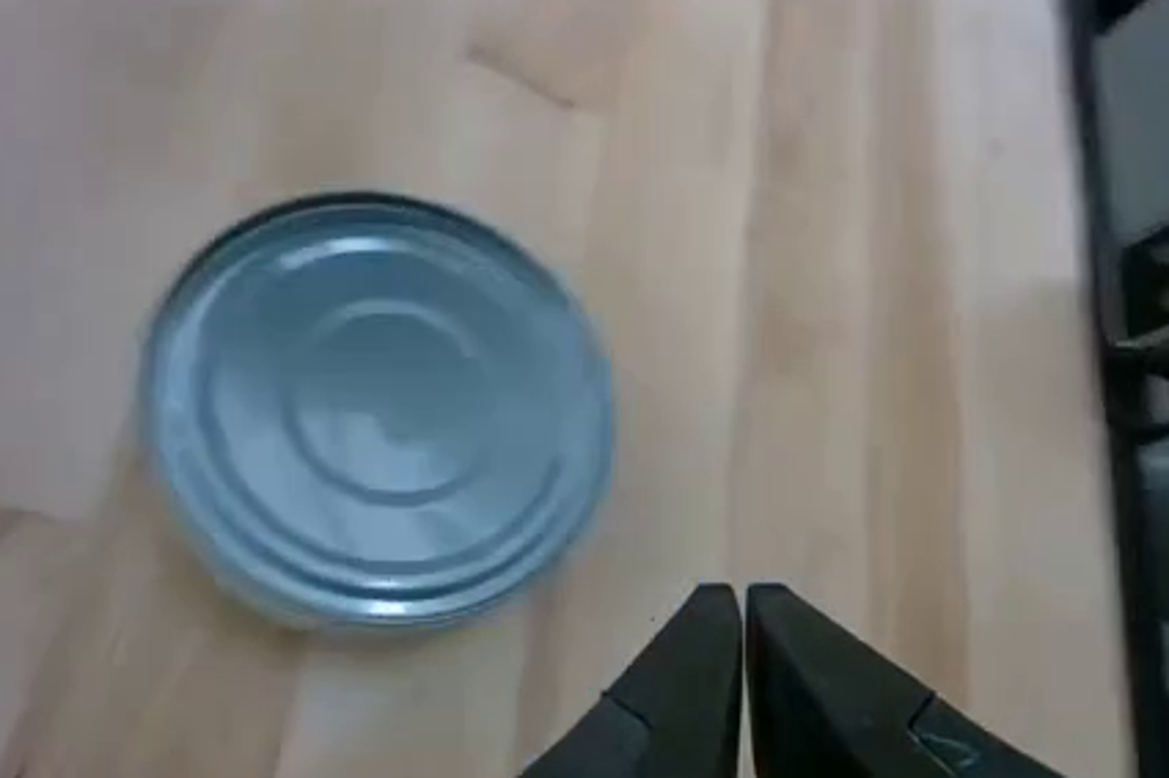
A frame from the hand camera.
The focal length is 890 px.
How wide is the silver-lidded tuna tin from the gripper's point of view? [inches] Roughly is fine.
Roughly 3 in.
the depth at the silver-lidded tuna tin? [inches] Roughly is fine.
Roughly 7 in.
